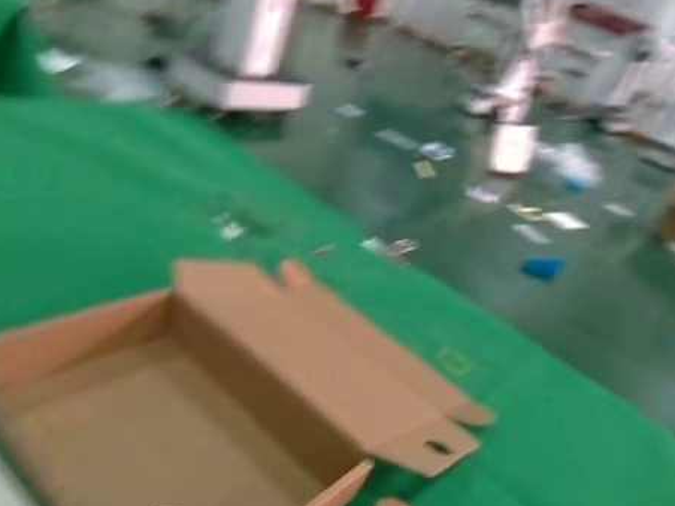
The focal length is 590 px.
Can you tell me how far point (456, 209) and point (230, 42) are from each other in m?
1.525

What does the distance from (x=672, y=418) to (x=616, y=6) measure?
5.430 metres

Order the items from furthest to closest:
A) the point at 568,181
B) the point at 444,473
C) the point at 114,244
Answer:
the point at 568,181 > the point at 114,244 > the point at 444,473

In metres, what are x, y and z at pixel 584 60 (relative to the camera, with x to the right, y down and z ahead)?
(2.721, -2.120, 6.425)

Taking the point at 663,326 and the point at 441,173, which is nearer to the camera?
the point at 663,326

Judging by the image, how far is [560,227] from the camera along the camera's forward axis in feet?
11.826

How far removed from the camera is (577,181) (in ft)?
15.105

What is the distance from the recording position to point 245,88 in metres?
3.118

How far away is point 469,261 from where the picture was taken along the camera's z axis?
2773 millimetres

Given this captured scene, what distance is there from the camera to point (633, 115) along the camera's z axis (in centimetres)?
621.3

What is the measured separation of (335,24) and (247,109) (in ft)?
14.738

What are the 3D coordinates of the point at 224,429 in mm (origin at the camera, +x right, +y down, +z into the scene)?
(-94, 146, 482)

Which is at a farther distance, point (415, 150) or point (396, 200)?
point (415, 150)

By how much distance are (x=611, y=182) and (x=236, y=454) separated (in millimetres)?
5073

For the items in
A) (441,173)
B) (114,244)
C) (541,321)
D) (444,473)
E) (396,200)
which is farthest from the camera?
(441,173)

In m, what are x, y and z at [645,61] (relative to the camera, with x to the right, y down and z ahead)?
(3.226, -2.000, 6.073)

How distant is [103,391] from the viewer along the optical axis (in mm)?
474

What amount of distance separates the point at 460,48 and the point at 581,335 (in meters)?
5.148

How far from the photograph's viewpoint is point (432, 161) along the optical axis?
3918mm

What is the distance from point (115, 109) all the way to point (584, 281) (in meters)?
2.645

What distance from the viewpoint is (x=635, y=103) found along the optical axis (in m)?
6.189

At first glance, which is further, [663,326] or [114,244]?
[663,326]

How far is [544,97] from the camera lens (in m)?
6.735
